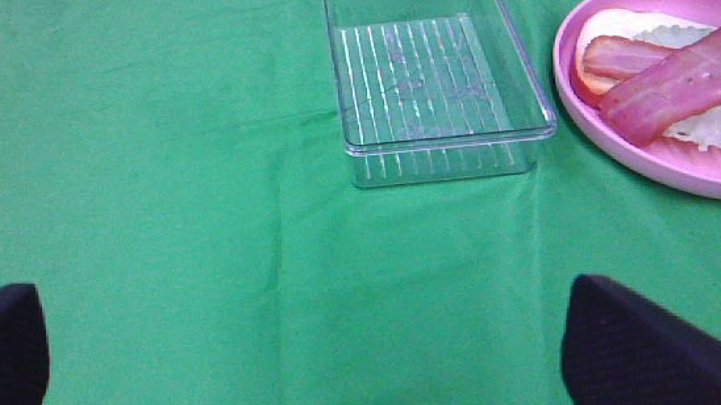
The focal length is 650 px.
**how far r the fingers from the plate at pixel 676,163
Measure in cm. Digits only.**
39.3

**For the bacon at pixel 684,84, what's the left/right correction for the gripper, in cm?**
right 24.7

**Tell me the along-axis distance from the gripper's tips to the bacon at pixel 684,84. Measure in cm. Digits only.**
30.1

